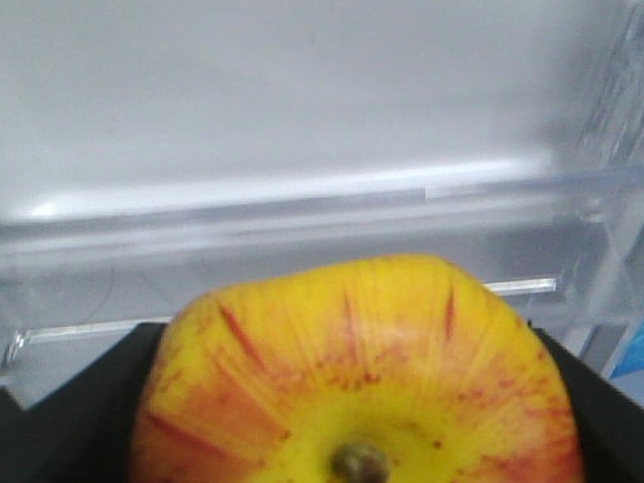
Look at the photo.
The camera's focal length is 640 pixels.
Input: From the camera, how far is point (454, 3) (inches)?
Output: That's 9.8 in.
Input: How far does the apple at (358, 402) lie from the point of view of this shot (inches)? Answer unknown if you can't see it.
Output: About 3.3 in from the camera.
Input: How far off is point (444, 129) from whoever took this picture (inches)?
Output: 11.6 in or so.
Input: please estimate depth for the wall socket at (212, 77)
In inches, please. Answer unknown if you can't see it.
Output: unknown
